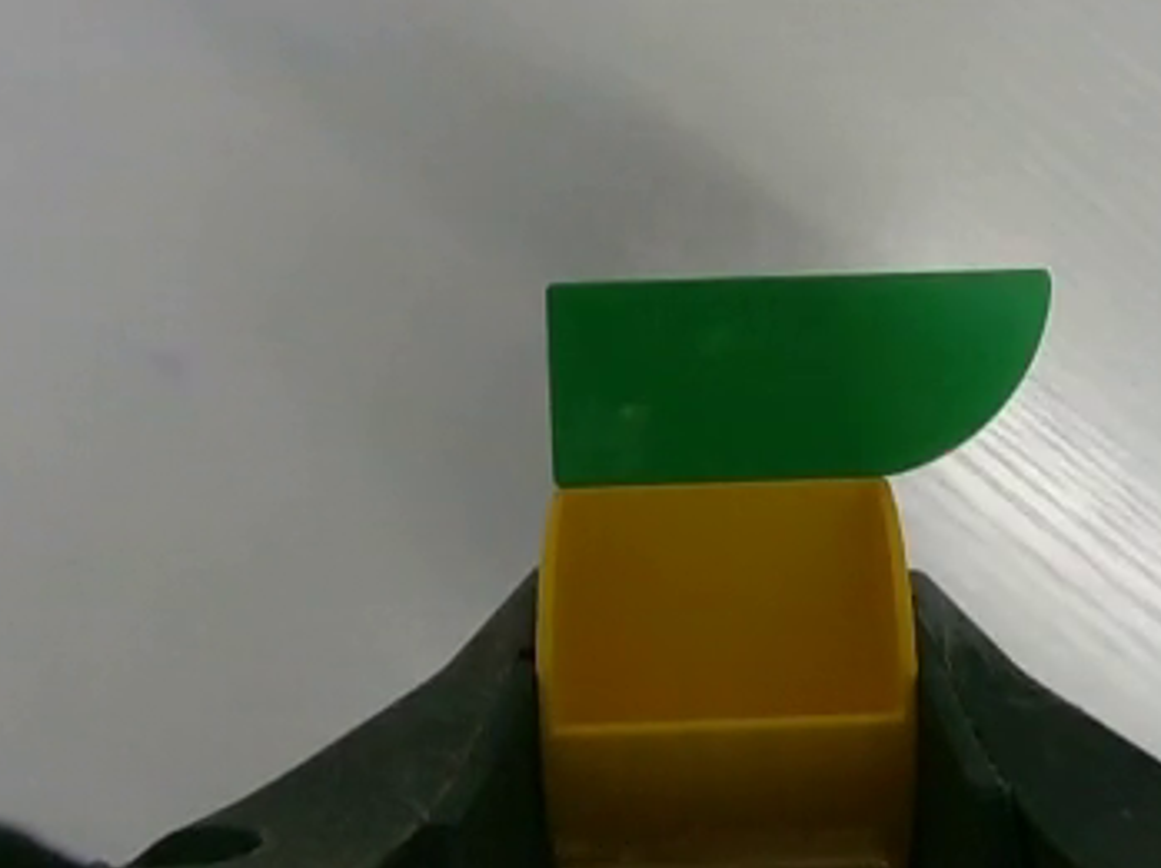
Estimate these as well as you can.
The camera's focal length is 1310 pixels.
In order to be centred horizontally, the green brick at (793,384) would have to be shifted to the left.
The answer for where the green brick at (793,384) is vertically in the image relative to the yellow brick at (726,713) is up.
